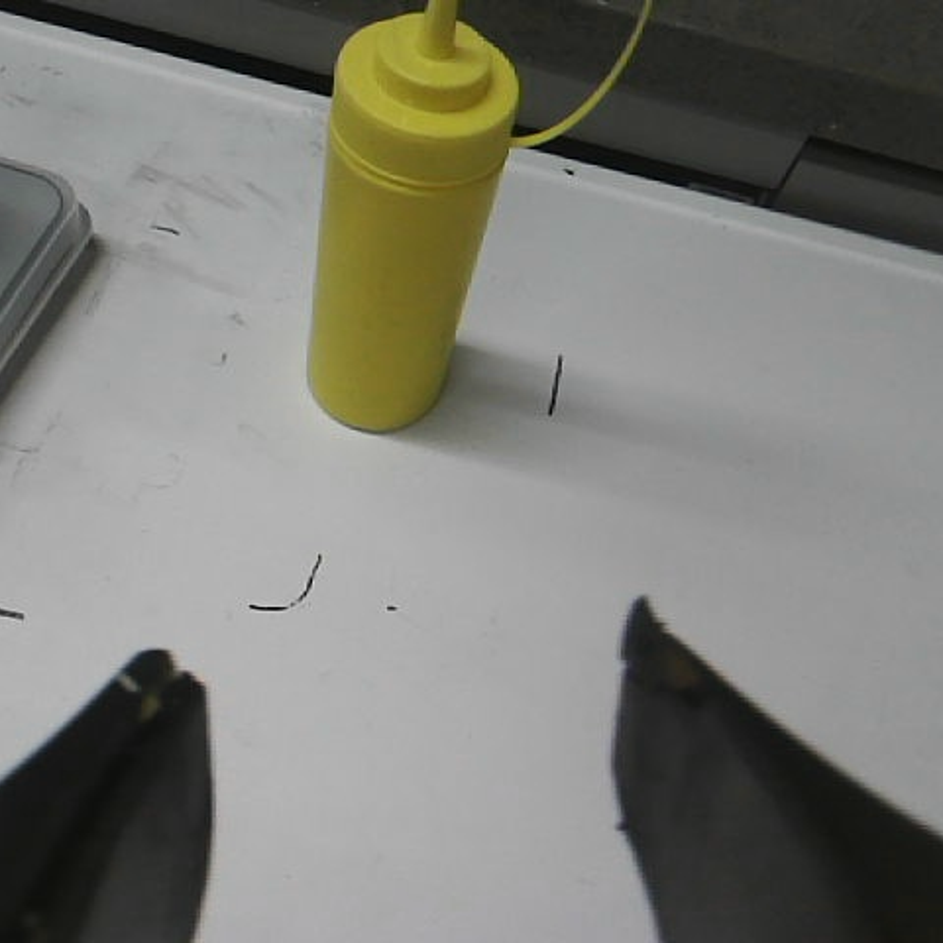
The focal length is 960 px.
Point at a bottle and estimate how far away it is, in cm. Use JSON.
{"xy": [425, 97], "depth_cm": 30.3}
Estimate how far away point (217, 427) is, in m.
0.429
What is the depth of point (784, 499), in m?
0.449
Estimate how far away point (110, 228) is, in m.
0.485
